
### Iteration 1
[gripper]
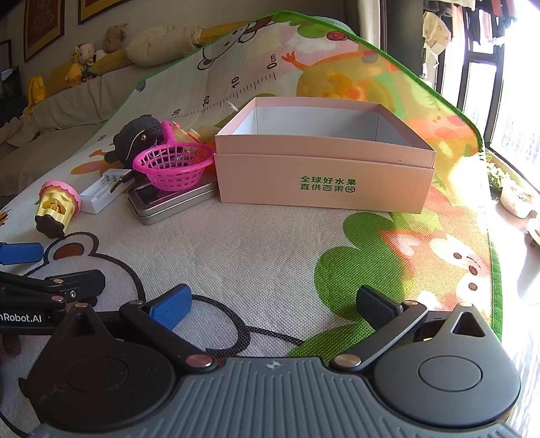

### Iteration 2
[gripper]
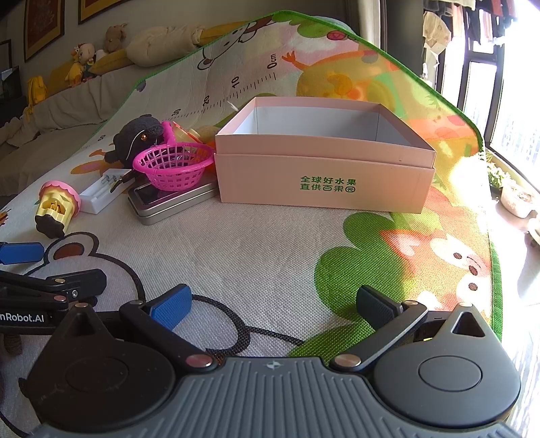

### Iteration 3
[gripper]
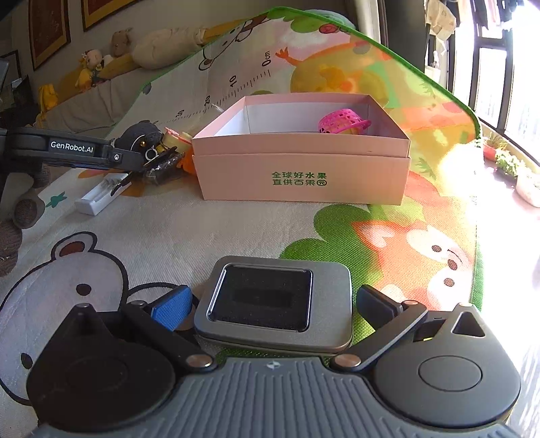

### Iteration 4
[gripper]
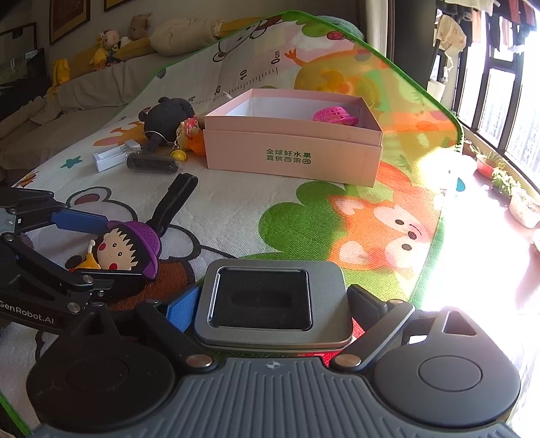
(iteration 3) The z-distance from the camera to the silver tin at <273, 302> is 123 mm.
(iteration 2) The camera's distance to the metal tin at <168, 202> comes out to 212 mm.
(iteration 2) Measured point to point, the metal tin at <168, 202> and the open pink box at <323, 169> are 137 mm apart.
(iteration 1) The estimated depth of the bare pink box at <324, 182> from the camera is 209 mm.
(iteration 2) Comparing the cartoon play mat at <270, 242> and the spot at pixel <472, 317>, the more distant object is the cartoon play mat at <270, 242>.
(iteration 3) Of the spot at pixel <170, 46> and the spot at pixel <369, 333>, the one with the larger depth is the spot at pixel <170, 46>.
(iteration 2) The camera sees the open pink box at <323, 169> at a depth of 200 mm.
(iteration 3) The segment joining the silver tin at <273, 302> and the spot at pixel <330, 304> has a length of 29 mm.
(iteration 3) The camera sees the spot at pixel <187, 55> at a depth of 918 mm.
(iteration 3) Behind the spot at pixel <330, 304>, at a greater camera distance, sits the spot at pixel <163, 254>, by 76 mm.
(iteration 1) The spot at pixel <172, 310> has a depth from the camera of 103 mm.
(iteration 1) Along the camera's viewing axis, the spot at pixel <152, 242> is 191 mm out.
